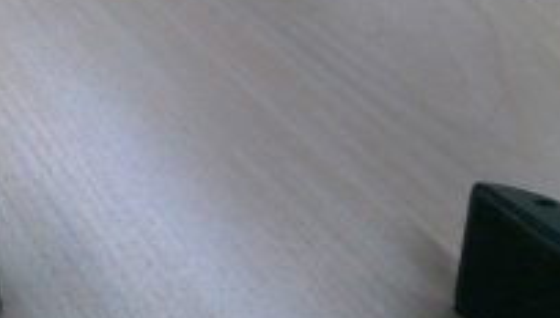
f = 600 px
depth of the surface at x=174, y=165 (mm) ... 116
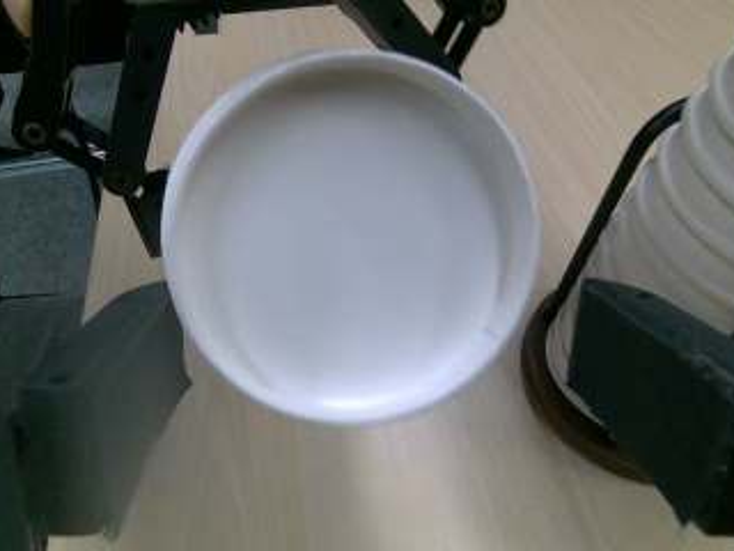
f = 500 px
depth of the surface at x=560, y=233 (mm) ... 320
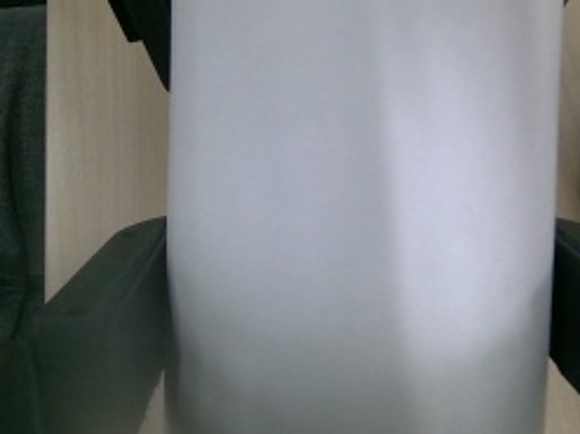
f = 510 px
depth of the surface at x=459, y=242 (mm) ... 71
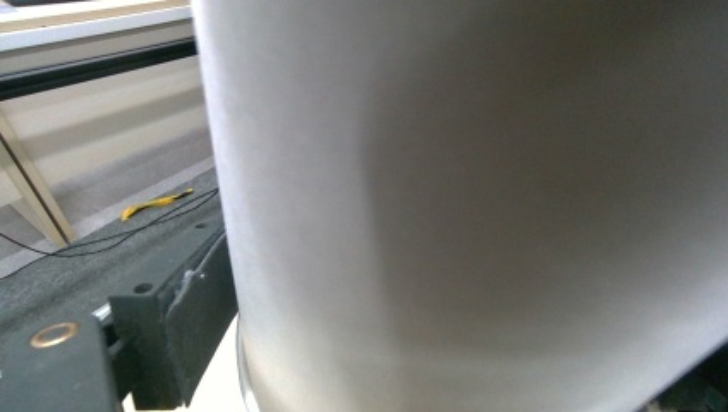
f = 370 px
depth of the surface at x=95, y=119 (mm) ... 1264
